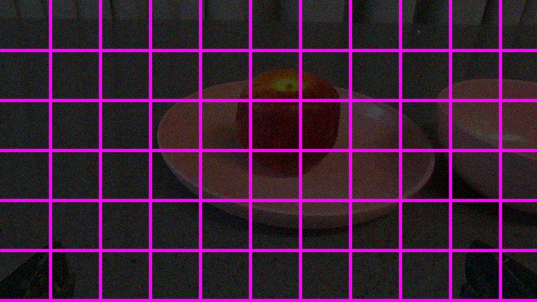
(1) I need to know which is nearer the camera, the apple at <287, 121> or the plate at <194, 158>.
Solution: the apple
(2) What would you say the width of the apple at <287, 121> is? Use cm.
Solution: 7.0cm
